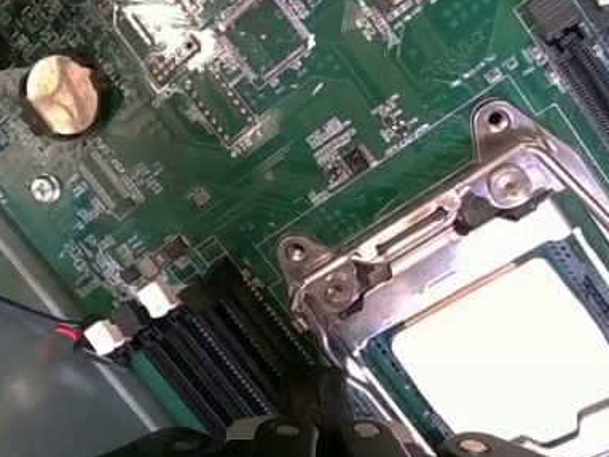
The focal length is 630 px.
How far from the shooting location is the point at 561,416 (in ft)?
0.50

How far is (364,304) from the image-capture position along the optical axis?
15.3cm

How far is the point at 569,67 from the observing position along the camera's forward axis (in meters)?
0.13

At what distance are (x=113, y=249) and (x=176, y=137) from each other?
0.04 m

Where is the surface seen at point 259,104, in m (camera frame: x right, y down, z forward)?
(-0.011, -0.030, 0.149)

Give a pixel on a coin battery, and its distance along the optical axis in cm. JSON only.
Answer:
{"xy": [62, 96], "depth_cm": 15.2}

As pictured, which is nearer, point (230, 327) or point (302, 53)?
point (302, 53)

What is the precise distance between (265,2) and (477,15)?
1.83 inches

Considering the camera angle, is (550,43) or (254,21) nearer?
(550,43)

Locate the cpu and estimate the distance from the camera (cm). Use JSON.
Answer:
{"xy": [518, 346], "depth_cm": 14.9}

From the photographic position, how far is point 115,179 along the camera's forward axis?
0.16 m

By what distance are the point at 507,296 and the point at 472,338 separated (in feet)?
0.04

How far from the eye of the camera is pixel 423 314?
151 millimetres

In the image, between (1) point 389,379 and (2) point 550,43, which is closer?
(2) point 550,43

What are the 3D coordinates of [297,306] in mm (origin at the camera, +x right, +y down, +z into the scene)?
(-2, 20, 160)

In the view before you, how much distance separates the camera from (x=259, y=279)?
0.17 metres

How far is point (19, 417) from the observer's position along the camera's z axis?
0.478 feet

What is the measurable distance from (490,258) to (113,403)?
0.11 meters

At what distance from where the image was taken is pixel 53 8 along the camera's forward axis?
151 millimetres
